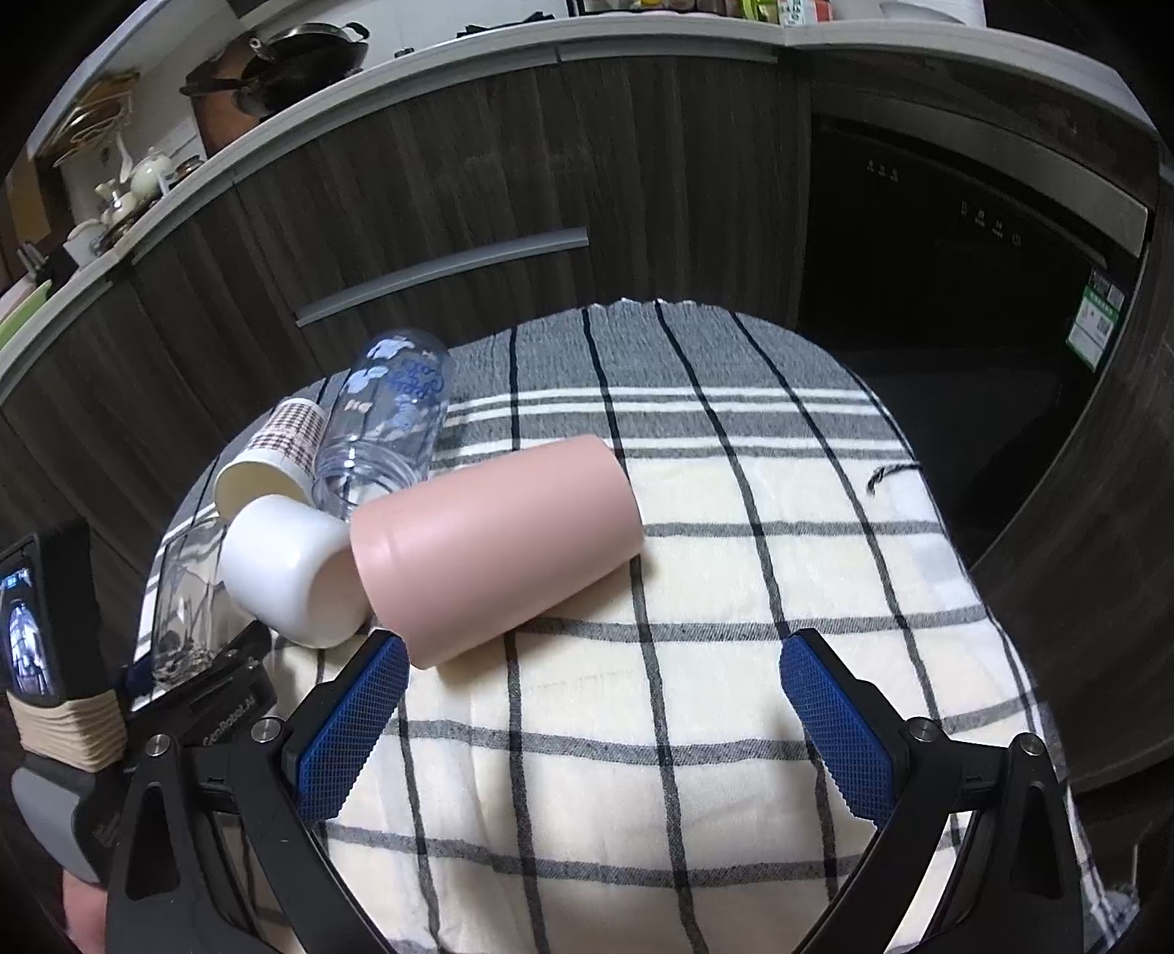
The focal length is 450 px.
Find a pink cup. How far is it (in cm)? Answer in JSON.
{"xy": [458, 558], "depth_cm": 15.4}
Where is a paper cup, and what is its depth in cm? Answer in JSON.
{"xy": [275, 461], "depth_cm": 20.6}
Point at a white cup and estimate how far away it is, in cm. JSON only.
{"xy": [287, 564], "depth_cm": 16.3}
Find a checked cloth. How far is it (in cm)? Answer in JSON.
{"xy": [613, 780], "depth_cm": 15.1}
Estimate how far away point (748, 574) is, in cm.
19.9
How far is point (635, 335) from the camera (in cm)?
33.4
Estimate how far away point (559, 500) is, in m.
0.167
